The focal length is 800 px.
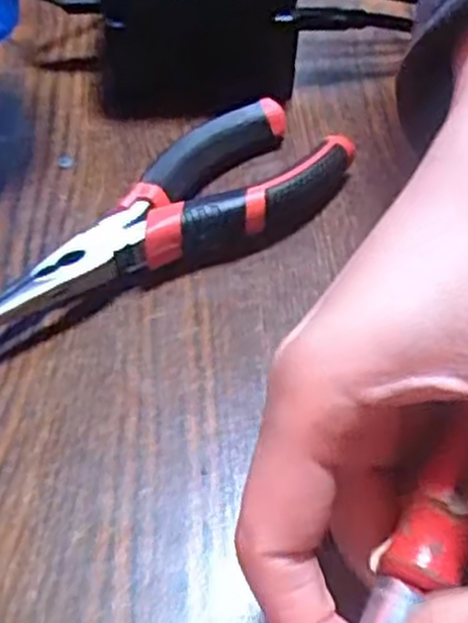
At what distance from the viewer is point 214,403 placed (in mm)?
249

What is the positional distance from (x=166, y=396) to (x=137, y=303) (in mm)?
40

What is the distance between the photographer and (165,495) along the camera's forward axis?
0.227 m

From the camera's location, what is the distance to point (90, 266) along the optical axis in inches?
10.51

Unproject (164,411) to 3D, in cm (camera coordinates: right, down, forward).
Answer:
(-2.2, 3.1, 24.8)

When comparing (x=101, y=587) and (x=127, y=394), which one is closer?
(x=101, y=587)

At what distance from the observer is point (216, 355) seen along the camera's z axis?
0.262 metres

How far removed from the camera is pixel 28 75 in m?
0.364

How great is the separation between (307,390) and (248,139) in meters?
0.192

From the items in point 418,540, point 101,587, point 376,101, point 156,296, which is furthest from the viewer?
point 376,101

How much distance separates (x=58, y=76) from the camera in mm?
363

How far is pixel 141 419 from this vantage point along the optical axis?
245mm

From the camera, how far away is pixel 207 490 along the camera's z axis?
22.7 cm

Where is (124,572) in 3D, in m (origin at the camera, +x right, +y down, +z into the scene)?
(-0.030, 0.071, 0.211)

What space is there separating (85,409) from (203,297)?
5.9 centimetres

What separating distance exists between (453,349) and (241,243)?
0.156 meters

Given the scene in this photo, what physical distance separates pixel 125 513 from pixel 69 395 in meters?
0.047

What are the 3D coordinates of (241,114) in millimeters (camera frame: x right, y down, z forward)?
(3, -76, 325)

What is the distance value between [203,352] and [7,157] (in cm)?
12.5

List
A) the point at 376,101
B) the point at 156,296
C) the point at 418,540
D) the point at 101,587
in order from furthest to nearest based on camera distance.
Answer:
1. the point at 376,101
2. the point at 156,296
3. the point at 101,587
4. the point at 418,540

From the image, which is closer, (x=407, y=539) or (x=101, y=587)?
(x=407, y=539)

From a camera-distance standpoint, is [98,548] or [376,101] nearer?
[98,548]

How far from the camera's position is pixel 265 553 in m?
0.153
